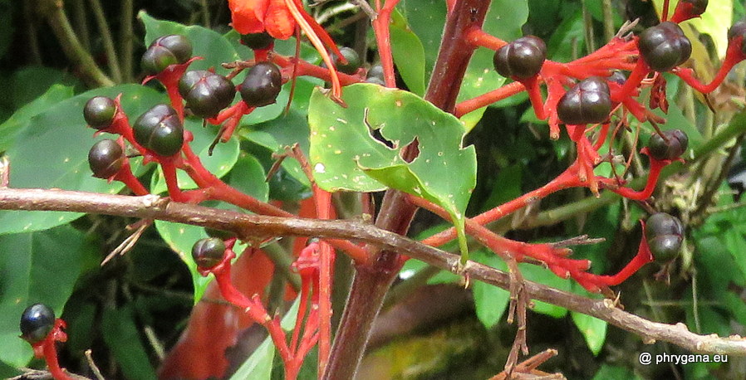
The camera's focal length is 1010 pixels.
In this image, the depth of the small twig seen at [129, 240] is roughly 20.3 cm.
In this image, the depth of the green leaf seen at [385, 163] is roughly 19.3 cm.
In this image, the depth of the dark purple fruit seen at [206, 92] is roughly 19.6 cm.
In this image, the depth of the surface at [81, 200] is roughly 18.8 cm.
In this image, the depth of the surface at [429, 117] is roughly 19.3 cm.
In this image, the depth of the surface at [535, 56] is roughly 18.6 cm.
